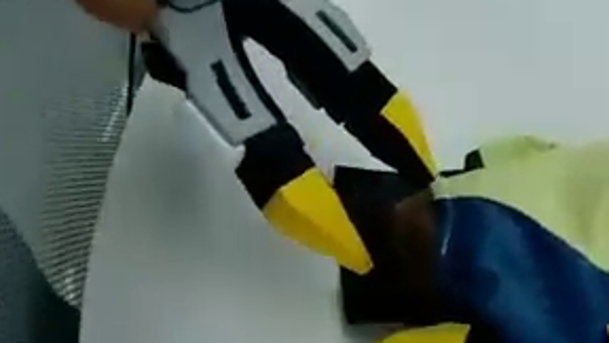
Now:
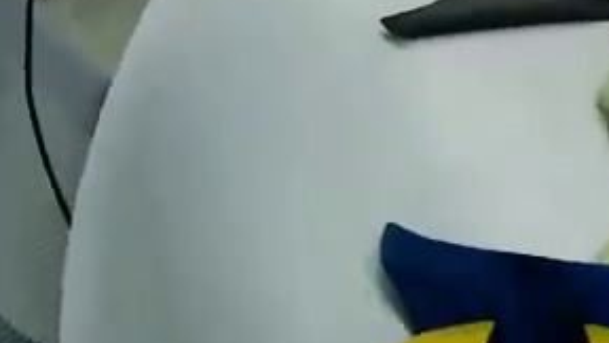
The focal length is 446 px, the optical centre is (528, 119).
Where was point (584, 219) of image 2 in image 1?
hidden
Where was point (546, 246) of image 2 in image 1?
hidden
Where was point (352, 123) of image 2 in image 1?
hidden
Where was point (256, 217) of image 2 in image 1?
hidden
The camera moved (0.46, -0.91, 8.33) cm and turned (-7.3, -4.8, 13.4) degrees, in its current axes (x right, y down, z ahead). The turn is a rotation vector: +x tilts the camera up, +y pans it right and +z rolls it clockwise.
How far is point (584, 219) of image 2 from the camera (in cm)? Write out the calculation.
In image 1: hidden, so can't triangulate
Depth by eye ≈ 15.9 cm
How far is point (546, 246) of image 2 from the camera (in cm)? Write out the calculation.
In image 1: hidden, so can't triangulate
Depth by eye ≈ 14.9 cm
